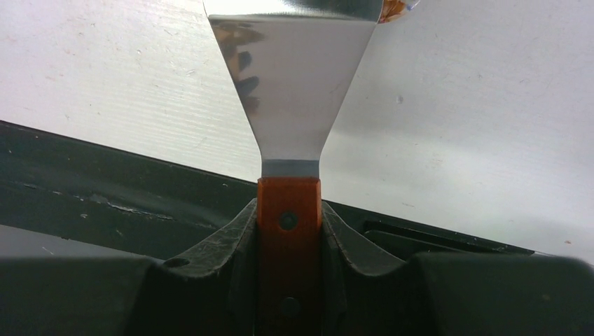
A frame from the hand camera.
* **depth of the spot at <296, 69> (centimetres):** 11
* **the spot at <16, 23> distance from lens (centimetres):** 17
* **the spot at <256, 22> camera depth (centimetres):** 10
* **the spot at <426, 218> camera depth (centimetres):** 24
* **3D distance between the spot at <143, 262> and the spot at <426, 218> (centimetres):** 24
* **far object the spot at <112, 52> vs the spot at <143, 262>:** spot at <112, 52>
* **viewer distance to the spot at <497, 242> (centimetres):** 25
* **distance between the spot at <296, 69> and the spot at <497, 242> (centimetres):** 24
